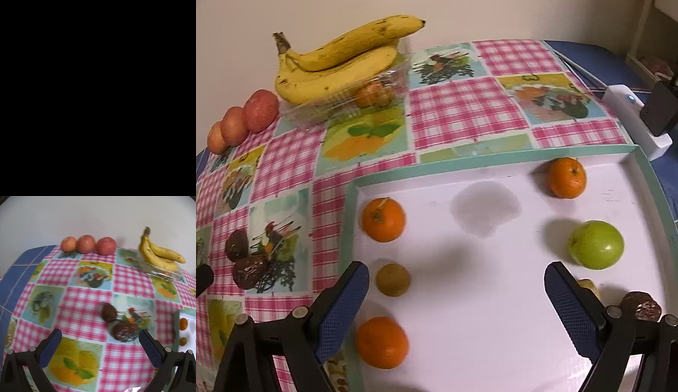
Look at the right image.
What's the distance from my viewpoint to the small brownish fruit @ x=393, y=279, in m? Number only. 0.156
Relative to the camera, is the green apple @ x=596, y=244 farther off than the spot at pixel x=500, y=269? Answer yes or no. No
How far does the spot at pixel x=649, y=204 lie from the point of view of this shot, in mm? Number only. 160
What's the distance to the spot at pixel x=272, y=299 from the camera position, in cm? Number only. 18.3
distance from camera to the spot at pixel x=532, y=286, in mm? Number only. 157
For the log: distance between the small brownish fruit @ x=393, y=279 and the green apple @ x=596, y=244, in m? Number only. 0.148
